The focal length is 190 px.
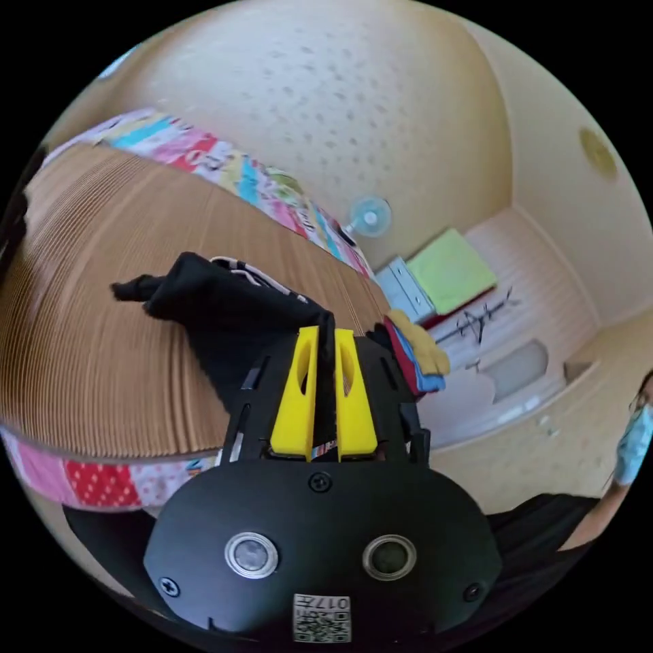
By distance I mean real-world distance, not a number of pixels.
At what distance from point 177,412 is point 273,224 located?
29.67 inches

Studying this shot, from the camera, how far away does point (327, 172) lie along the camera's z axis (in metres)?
1.202

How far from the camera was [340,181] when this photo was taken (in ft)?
4.262

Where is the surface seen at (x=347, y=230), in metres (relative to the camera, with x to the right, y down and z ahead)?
(0.148, -0.918, 1.592)

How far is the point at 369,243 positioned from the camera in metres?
2.022

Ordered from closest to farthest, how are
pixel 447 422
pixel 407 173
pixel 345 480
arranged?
pixel 345 480 < pixel 407 173 < pixel 447 422

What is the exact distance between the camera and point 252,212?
0.613 m

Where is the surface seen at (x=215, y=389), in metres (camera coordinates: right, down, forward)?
(-0.173, 0.087, 0.252)

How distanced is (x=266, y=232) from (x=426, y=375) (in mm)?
794

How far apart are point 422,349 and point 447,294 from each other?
69.07 inches

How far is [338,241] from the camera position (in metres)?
1.302

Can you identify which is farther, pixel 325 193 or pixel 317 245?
pixel 325 193

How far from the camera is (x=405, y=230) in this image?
1.974 meters

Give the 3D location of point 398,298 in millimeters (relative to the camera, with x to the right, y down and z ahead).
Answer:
(829, -400, 2231)

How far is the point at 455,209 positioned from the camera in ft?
5.941

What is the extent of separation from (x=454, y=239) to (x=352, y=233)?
1488mm

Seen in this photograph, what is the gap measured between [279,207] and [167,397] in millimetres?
996

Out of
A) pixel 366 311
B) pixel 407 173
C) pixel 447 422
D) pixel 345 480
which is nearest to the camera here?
pixel 345 480

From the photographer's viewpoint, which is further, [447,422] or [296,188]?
[447,422]

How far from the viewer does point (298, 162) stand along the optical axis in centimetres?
107.1

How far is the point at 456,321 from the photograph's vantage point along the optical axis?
2094mm

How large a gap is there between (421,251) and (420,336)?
209.8cm

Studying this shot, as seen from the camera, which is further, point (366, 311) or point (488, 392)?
point (488, 392)
